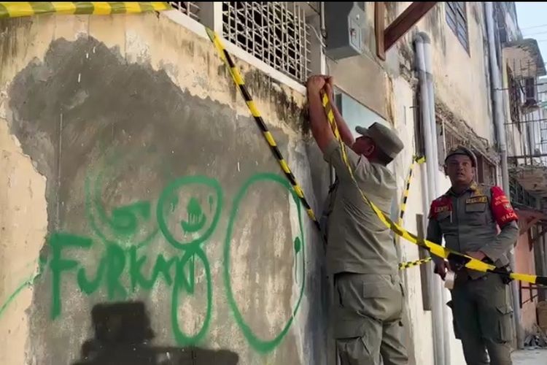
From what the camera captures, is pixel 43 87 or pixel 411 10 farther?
pixel 411 10

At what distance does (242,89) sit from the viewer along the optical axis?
322cm

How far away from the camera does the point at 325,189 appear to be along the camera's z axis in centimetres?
402

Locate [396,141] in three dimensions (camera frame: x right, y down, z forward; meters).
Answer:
(0.77, -0.25, 3.74)

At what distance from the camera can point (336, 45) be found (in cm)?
420

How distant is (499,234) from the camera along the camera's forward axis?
415 cm

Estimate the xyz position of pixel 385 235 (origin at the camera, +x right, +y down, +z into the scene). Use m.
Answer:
(0.70, 0.33, 3.75)

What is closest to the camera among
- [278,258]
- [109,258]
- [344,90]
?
[109,258]

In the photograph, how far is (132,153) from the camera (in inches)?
96.9

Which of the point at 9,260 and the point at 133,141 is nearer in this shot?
the point at 9,260

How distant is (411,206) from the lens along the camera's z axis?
565 cm

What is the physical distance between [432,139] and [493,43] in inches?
213

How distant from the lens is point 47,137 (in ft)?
6.91

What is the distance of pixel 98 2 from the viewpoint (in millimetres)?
2236

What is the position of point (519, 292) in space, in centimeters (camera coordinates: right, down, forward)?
(431, 192, 1050)

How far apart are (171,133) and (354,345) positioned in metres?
1.68

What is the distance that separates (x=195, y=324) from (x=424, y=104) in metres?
4.15

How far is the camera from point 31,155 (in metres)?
2.05

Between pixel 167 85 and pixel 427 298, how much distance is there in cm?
381

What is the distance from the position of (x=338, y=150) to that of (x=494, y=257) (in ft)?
4.71

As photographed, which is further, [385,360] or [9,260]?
[385,360]

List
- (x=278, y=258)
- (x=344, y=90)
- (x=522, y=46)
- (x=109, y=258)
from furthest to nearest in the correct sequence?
(x=522, y=46), (x=344, y=90), (x=278, y=258), (x=109, y=258)

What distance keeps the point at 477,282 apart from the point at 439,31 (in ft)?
13.6
